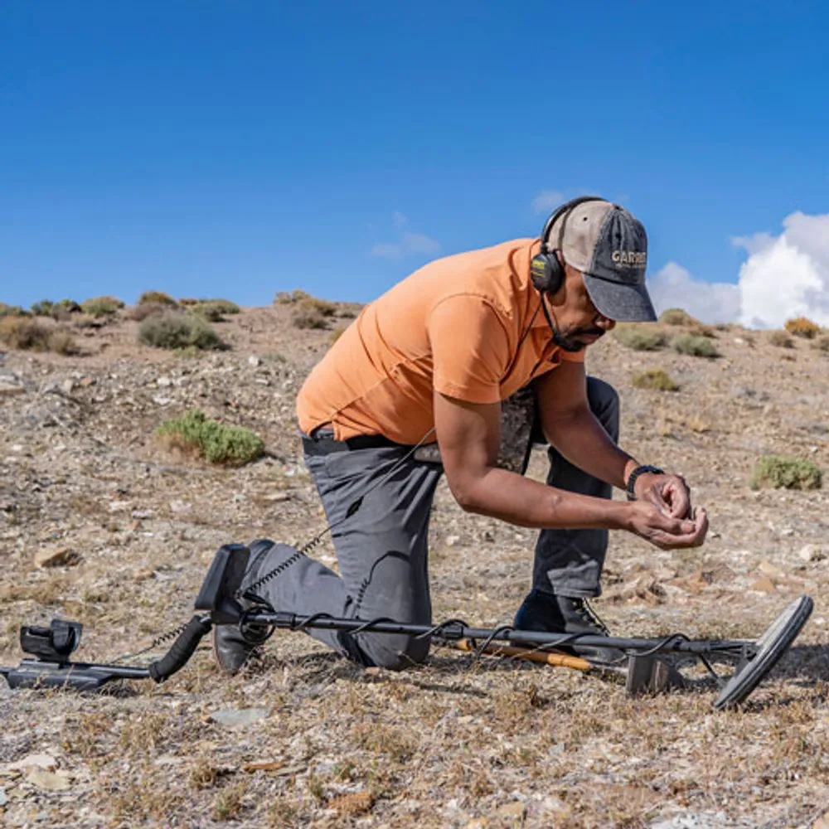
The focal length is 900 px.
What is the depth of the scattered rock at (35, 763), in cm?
245.9
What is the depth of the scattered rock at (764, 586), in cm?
475.8
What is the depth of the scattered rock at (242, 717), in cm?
281.1
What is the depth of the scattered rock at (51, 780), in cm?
236.3
